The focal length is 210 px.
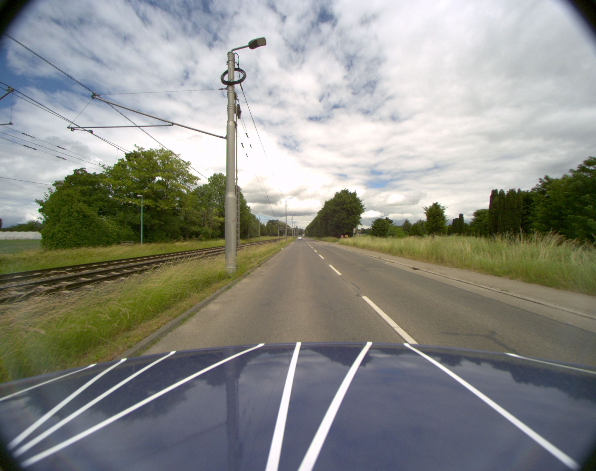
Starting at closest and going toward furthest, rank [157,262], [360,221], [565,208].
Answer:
[565,208] → [157,262] → [360,221]

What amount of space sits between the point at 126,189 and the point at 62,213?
37.0 feet

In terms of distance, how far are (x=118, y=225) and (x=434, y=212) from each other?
38.5 m

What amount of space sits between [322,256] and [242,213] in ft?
178

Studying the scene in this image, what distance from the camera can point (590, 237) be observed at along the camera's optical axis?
340 inches

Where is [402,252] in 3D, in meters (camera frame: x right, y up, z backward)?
(7.43, -1.03, -15.09)

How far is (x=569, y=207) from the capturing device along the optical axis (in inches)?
398

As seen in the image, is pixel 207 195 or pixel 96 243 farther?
pixel 207 195

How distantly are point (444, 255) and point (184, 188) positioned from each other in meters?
33.1

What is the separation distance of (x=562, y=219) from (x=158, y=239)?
39995 mm

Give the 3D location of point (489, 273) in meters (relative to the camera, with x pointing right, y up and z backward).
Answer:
(7.27, -1.36, -7.97)

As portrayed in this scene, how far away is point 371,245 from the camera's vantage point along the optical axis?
2192 cm

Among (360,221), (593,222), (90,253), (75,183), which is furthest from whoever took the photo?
(360,221)

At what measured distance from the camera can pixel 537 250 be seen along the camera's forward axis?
8548mm

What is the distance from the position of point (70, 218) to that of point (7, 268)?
1016cm

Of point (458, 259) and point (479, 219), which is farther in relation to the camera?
point (479, 219)

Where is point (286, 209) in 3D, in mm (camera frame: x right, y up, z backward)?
(-2467, 5717, -41977)

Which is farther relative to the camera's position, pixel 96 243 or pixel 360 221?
pixel 360 221

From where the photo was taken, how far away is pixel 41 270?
11.8 m

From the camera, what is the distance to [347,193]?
2148 inches

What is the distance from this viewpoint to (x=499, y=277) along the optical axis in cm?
744

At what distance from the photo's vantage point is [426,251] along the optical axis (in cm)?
1212

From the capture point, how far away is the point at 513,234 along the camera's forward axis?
14.2m
